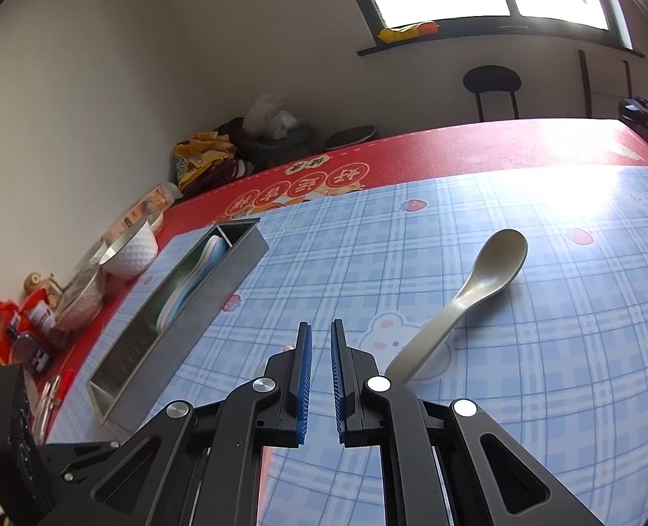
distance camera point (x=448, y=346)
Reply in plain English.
The camera sees point (x=448, y=346) at a depth of 0.159 m.

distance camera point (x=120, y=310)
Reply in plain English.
The camera sees point (x=120, y=310) at a depth of 0.397 m.

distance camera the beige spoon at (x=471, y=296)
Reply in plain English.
The camera sees the beige spoon at (x=471, y=296) at a depth of 0.161 m.

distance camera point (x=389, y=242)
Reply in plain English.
The camera sees point (x=389, y=242) at a depth of 0.257 m.

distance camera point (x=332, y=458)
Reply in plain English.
The camera sees point (x=332, y=458) at a depth of 0.132 m.

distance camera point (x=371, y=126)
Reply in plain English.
The camera sees point (x=371, y=126) at a depth of 1.064 m.

